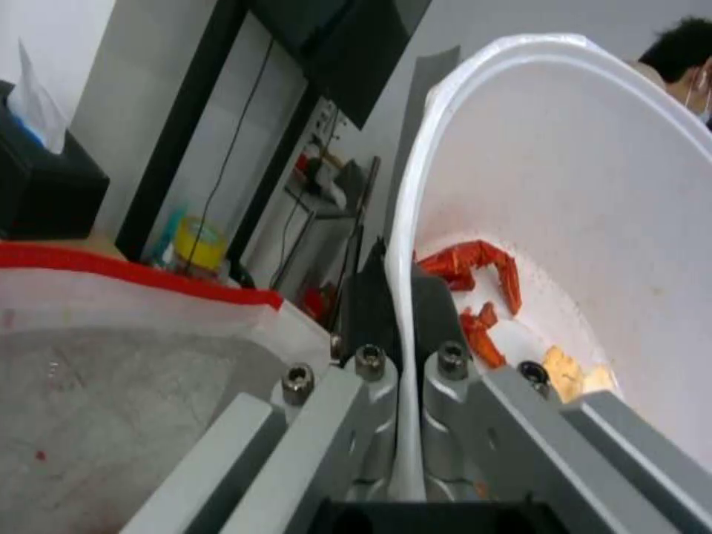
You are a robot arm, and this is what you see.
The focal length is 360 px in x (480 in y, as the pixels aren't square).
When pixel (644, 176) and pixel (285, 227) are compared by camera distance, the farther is pixel (285, 227).
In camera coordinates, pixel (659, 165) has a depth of 7 in.
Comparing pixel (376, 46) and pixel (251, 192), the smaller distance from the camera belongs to pixel (376, 46).
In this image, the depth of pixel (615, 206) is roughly 8 in.
